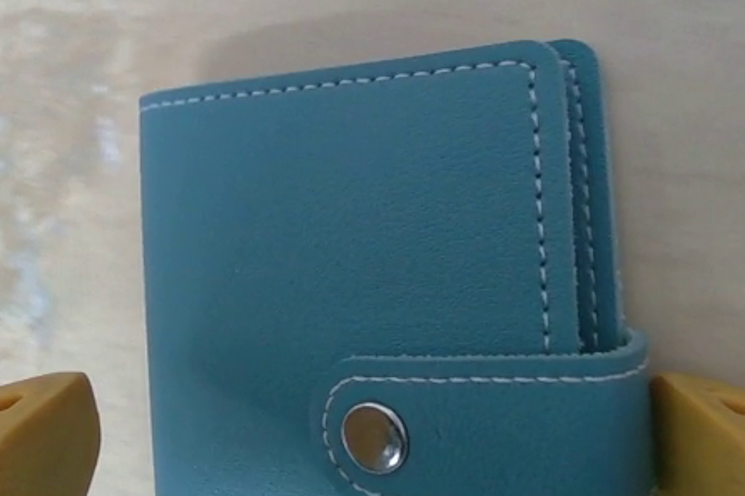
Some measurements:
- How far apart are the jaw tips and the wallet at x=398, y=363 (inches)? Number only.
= 0.4
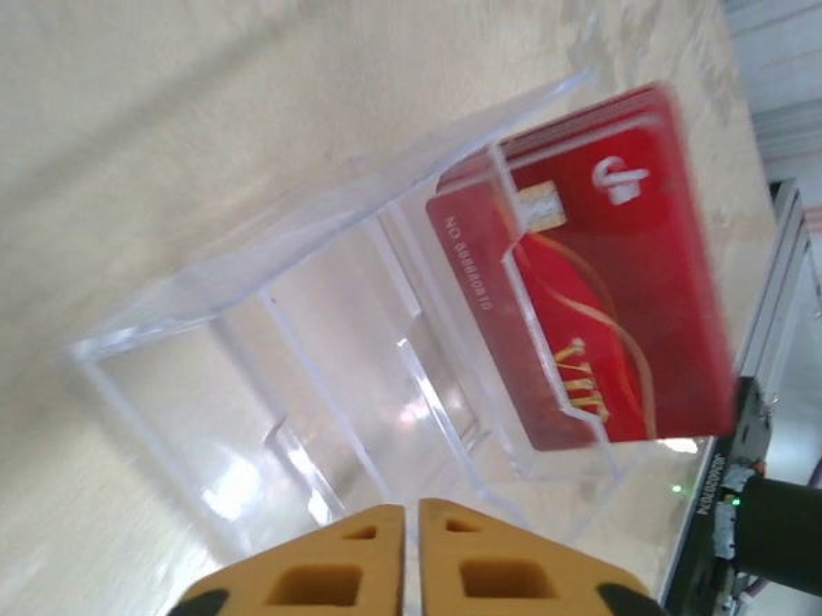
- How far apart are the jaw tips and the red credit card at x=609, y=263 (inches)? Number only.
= 2.9
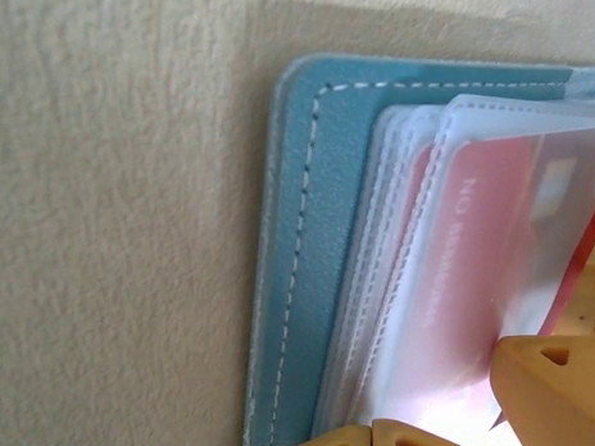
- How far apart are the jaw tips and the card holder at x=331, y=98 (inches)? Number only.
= 2.5
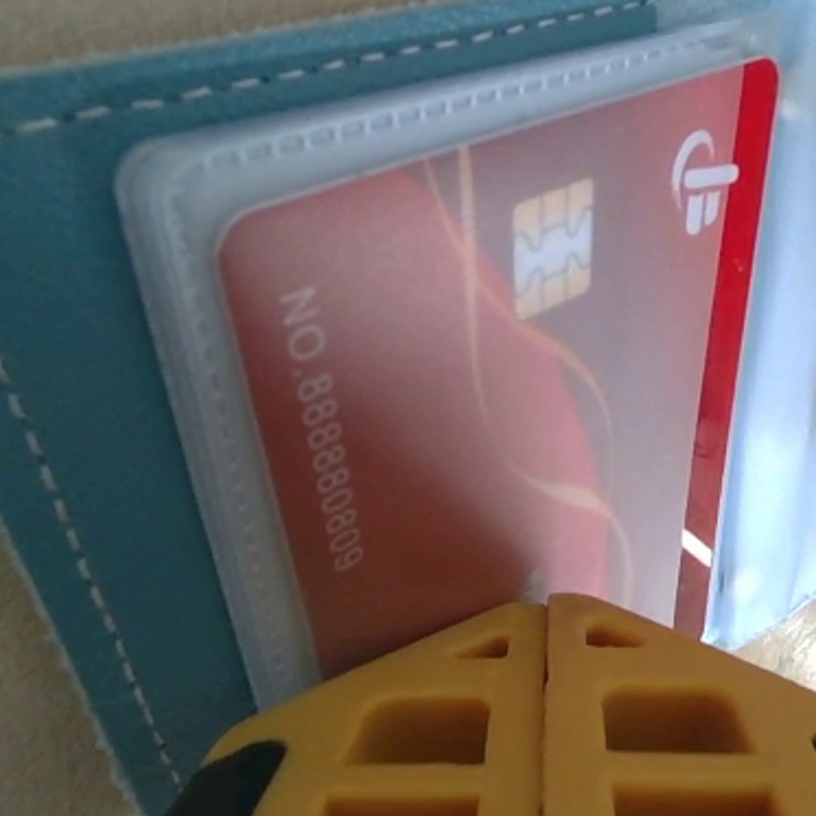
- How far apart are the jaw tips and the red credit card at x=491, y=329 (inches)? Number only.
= 1.6
